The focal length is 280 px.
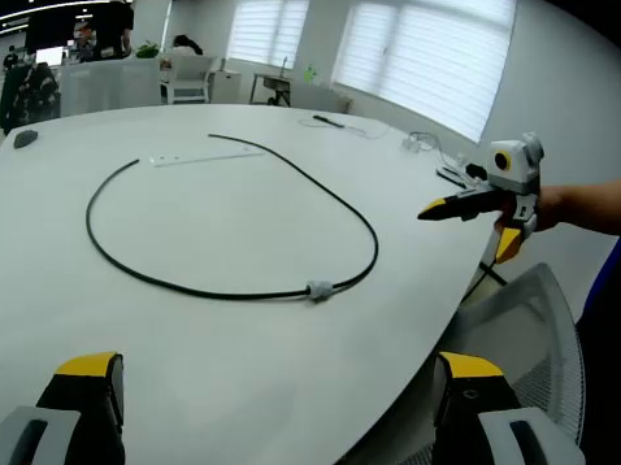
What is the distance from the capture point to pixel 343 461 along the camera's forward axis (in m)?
0.186

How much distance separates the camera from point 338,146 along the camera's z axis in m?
0.982

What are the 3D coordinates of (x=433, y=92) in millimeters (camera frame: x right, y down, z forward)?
(1194, -1301, 2179)

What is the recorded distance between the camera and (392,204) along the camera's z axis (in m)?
0.659

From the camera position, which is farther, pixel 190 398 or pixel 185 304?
pixel 185 304

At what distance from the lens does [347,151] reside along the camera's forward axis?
950mm

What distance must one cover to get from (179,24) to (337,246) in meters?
6.867

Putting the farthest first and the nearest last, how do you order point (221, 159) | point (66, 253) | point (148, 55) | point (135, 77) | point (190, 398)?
point (148, 55) > point (135, 77) > point (221, 159) > point (66, 253) > point (190, 398)

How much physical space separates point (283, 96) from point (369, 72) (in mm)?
1061

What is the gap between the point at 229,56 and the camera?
402.8 cm

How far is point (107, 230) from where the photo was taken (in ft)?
1.015

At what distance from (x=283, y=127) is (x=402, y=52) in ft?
7.066

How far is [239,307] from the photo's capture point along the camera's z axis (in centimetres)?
28.9

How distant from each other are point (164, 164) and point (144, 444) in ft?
1.713

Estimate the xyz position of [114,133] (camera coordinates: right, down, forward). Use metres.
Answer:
(-0.542, -0.288, 0.597)

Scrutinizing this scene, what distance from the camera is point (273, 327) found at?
28.0 cm

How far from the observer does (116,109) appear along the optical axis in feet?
2.595

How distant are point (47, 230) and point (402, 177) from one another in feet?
3.142

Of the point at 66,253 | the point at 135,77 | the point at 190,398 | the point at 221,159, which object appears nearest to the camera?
the point at 190,398

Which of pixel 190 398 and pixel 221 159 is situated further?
pixel 221 159

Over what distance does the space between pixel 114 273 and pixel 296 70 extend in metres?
3.647

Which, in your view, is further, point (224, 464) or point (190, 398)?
point (190, 398)

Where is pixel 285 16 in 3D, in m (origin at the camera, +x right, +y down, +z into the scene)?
(-0.251, -3.090, 3.033)
